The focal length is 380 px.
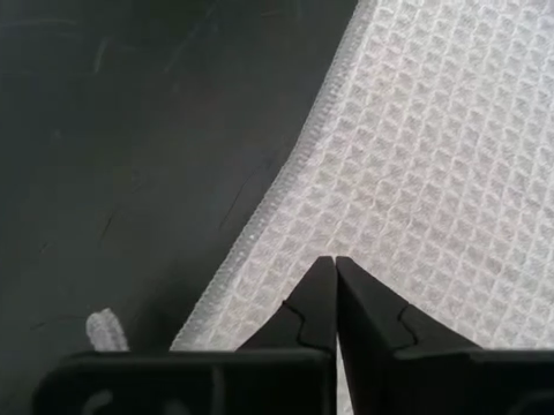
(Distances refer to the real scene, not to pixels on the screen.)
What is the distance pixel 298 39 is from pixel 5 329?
146 millimetres

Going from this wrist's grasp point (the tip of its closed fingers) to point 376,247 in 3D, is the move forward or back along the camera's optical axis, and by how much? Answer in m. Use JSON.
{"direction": "forward", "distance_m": 0.025}

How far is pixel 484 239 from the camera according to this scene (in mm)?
133

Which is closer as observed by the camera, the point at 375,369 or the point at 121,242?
the point at 375,369

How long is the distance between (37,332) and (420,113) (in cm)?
15.7

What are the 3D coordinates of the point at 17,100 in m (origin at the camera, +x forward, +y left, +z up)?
(0.139, 0.092, 0.038)

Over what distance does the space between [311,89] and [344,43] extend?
0.88 inches

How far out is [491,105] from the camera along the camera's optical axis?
138mm

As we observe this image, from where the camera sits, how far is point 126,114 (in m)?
0.139

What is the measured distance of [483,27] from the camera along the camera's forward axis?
0.459 feet

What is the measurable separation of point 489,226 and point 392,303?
8.4 centimetres

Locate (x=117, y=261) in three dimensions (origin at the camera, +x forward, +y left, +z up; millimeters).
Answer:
(134, 56, -19)

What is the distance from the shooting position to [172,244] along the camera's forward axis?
5.29 inches

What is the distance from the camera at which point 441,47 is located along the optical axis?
0.140 meters

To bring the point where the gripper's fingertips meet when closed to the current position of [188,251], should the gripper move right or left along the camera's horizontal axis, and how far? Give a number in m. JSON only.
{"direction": "left", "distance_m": 0.048}

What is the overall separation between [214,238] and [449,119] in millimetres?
98

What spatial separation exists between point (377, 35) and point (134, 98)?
9.4 centimetres

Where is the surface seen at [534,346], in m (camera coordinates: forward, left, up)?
(0.130, -0.095, -0.051)

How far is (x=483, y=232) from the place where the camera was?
134 mm

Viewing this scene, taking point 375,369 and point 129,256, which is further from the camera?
point 129,256

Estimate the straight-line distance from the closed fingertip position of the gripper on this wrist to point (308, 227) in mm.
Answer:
30

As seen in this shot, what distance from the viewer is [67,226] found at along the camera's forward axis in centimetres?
13.5

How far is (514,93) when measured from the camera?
13.8 centimetres

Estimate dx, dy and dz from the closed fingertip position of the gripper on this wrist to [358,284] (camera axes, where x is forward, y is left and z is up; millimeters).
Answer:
(-25, -1, 3)
